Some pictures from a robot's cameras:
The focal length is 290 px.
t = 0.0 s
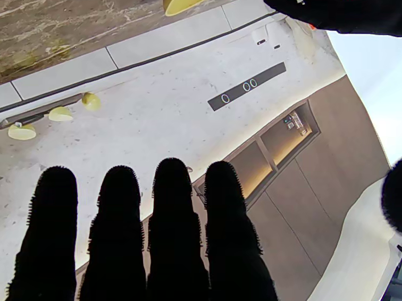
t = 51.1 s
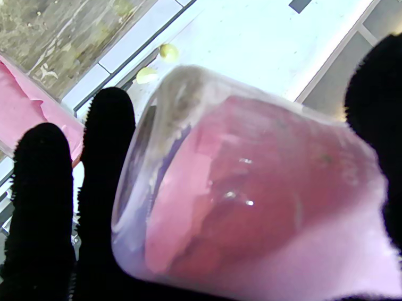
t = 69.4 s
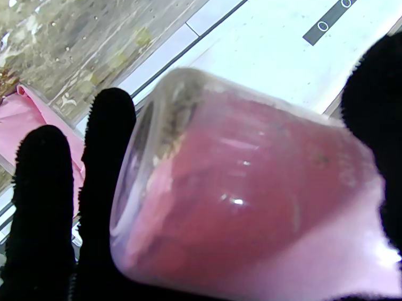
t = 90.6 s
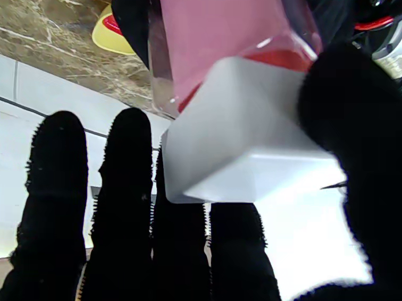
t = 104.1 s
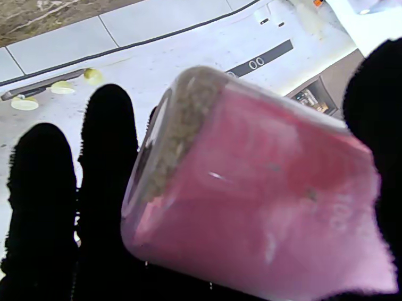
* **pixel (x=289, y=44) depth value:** 1.039 m
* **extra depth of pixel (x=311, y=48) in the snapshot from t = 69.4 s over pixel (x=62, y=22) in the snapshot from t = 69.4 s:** 0.552 m
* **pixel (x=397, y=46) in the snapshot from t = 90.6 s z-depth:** 0.199 m
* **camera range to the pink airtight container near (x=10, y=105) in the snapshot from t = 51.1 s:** 0.212 m
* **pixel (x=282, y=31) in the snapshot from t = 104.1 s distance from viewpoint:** 1.034 m
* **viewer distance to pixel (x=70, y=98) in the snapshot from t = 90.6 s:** 0.751 m
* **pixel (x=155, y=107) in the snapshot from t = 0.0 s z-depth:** 0.727 m
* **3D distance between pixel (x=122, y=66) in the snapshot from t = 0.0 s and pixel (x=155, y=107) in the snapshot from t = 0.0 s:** 0.127 m
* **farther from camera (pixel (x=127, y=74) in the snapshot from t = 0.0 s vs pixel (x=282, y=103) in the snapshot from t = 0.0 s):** pixel (x=282, y=103) in the snapshot from t = 0.0 s
